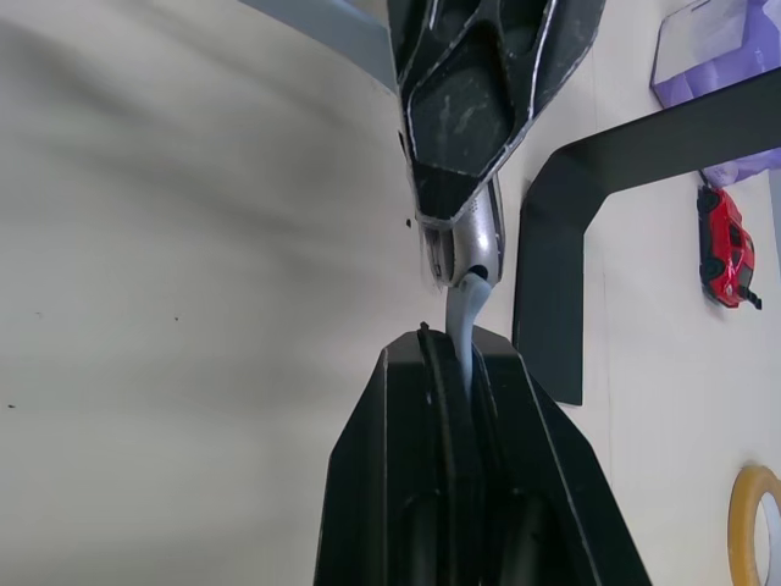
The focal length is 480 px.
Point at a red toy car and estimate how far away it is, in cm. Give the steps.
Location: (725, 243)
Endpoints: (717, 190), (733, 307)
Span in the image = sqrt((733 - 717)^2 + (307 - 190)^2) = 118 px
Actual span: about 9.5 cm
Distance = focal length * actual span / span in the image = 480 * 9.5 / 118 = 38.6 cm
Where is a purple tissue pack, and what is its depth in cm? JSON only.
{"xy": [716, 43], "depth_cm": 31.6}
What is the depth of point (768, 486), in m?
0.371
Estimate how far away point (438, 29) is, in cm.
6.0
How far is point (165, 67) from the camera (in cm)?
12.7
